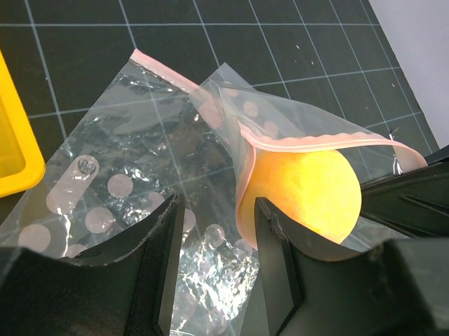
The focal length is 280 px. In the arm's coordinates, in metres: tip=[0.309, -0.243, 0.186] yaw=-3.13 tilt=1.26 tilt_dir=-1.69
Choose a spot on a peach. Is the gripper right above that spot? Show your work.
Peach: pixel (309, 188)
Where the gripper would land: (157, 236)
Error right in the picture ≈ 0.046 m
Error up in the picture ≈ 0.007 m
Picture right, in the arm's axes = (cos(yaw), sin(yaw)) = (cos(-3.13), sin(-3.13)) = (-1.000, -0.012)
Picture up, in the arm's axes = (-sin(yaw), cos(yaw)) = (0.012, -1.000)
Move = error right * picture right + error up * picture up = 0.046 * (-1.000, -0.012) + 0.007 * (0.012, -1.000) = (-0.046, -0.008) m
New position = tip + move = (0.309, -0.243) + (-0.046, -0.008) = (0.263, -0.251) m
Distance to move = sqrt((-0.046)^2 + (-0.008)^2) = 0.047 m
Lined up (within 0.02 m)? 0.047 >= 0.02, so no
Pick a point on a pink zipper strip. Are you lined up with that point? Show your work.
Pink zipper strip: pixel (309, 143)
Where the gripper would land: (157, 236)
Error right in the picture ≈ 0.044 m
Error up in the picture ≈ 0.032 m
Picture right, in the arm's axes = (cos(yaw), sin(yaw)) = (cos(-3.13), sin(-3.13)) = (-1.000, -0.012)
Picture up, in the arm's axes = (-sin(yaw), cos(yaw)) = (0.012, -1.000)
Move = error right * picture right + error up * picture up = 0.044 * (-1.000, -0.012) + 0.032 * (0.012, -1.000) = (-0.044, -0.033) m
New position = tip + move = (0.309, -0.243) + (-0.044, -0.033) = (0.265, -0.276) m
Distance to move = sqrt((-0.044)^2 + (-0.033)^2) = 0.055 m
Lined up (within 0.02 m)? 0.055 >= 0.02, so no
